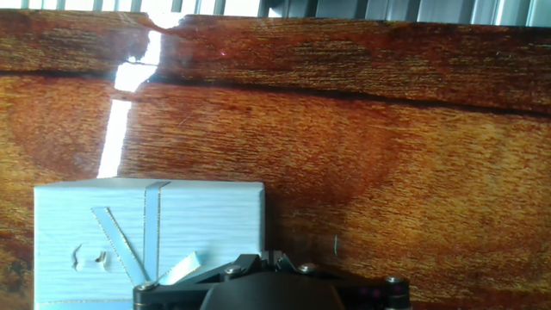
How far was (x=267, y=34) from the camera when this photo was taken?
0.331 meters

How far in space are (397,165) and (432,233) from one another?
0.059 meters

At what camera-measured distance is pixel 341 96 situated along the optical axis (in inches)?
12.59

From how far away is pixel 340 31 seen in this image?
31.9 cm

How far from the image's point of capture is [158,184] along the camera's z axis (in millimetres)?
278

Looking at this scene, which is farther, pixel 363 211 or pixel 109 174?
pixel 109 174

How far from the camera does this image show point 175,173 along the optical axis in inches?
13.83

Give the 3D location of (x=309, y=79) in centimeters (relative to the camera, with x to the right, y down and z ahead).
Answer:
(2.6, -6.0, 32.5)

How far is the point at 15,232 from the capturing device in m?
0.386

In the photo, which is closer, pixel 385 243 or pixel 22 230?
pixel 385 243

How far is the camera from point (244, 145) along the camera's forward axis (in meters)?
0.337

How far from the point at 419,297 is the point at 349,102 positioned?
16.4 centimetres

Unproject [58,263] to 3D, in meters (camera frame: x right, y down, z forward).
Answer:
(-0.148, 0.076, 0.265)

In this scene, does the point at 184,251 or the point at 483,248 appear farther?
the point at 483,248

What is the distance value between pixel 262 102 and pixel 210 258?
139 millimetres

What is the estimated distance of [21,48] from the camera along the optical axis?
1.254ft

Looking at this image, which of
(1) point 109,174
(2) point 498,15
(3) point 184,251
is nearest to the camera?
(3) point 184,251

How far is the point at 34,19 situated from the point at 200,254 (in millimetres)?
296

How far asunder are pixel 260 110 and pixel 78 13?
7.89 inches

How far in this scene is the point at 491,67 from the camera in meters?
0.297

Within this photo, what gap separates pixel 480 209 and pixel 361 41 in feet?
0.527

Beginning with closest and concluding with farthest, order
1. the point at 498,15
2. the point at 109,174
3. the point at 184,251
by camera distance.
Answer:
the point at 184,251 < the point at 498,15 < the point at 109,174

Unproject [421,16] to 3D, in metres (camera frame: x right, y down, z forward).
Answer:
(0.113, -0.106, 0.308)
